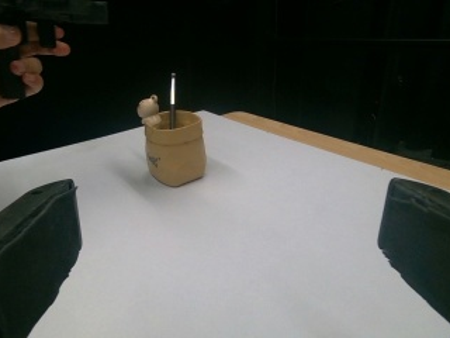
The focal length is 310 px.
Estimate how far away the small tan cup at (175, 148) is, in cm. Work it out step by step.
True size ≈ 7.2 cm
Endpoints: (146, 152), (203, 145)
Size in the image = √((203 - 146)² + (152 - 145)²) = 57 px
Depth = focal length × true size / size in the image = 310 × 7.2 / 57 = 39.2 cm
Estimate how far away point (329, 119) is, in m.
1.517
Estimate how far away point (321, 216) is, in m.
0.314
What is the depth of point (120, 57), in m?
1.024
